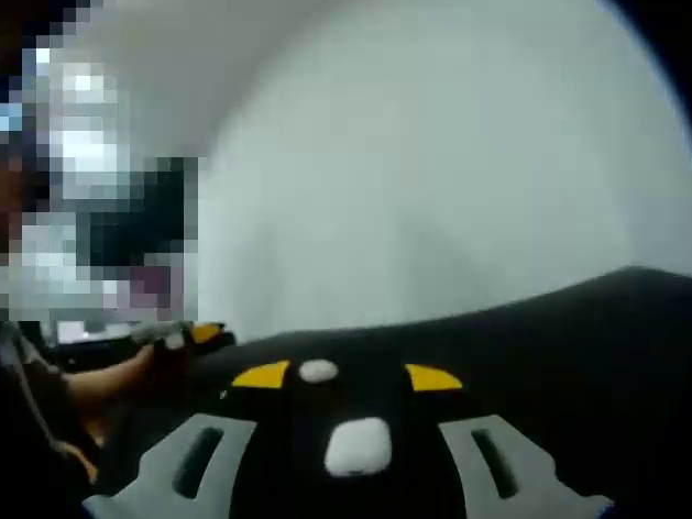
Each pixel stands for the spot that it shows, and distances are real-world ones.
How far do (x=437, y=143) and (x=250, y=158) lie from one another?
38.22 inches

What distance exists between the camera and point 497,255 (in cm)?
47.2

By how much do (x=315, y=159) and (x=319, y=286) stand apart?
1.545 feet

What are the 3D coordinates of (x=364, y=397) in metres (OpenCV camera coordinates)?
(0.021, 0.157, 0.231)

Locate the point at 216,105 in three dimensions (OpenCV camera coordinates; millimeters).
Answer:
(-971, -1153, 1250)

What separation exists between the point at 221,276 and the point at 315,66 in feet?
4.355

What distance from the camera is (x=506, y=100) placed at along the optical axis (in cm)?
38.9

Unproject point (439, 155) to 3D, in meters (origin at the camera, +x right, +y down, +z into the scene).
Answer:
(0.248, -0.277, 0.541)

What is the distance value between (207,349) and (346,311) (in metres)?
0.502

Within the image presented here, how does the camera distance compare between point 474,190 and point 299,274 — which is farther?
point 299,274

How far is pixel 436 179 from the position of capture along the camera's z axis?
55.6 centimetres

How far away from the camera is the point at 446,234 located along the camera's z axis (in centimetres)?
55.3

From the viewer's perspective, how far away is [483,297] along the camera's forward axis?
0.499m

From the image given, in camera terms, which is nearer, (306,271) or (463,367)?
(463,367)

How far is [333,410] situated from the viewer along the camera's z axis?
8.36 inches

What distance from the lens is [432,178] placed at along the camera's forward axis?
561 millimetres

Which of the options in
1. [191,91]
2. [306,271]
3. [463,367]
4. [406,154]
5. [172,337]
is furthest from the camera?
[191,91]

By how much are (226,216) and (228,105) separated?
2.960 feet

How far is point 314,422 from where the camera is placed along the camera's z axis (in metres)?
0.190

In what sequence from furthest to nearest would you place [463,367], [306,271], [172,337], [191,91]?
[191,91]
[306,271]
[172,337]
[463,367]

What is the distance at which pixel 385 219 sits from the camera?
25.93 inches

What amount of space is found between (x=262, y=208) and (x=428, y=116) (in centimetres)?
81.0

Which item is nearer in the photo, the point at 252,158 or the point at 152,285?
the point at 152,285
